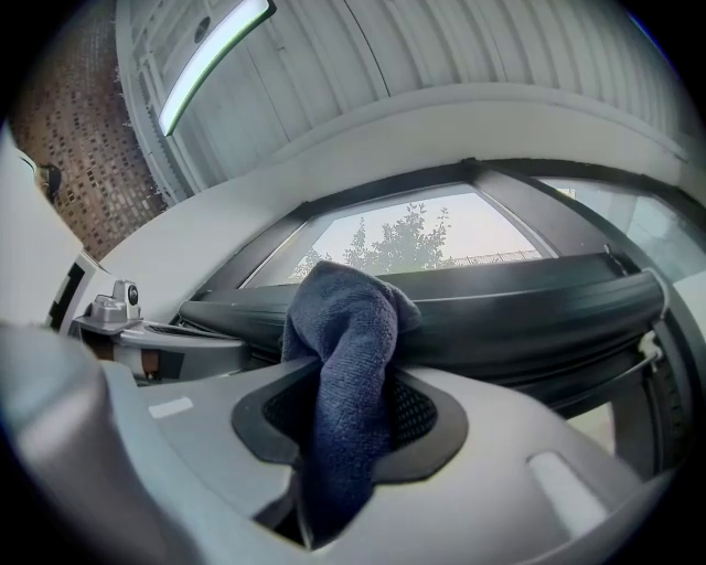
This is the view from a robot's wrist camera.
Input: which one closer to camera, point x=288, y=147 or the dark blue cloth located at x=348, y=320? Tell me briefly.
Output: The dark blue cloth located at x=348, y=320, I think.
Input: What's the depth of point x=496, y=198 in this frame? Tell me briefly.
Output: Roughly 0.41 metres.
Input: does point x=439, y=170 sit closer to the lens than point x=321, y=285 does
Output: No.
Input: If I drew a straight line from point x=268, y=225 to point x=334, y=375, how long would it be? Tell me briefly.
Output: ~0.84 metres
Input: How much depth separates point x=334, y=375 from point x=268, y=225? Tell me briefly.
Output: It's 0.68 metres farther away.
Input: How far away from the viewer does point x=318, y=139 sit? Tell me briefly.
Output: Somewhere near 0.71 metres.
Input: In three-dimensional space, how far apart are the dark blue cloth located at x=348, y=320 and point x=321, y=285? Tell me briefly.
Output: I'd say 0.03 metres.
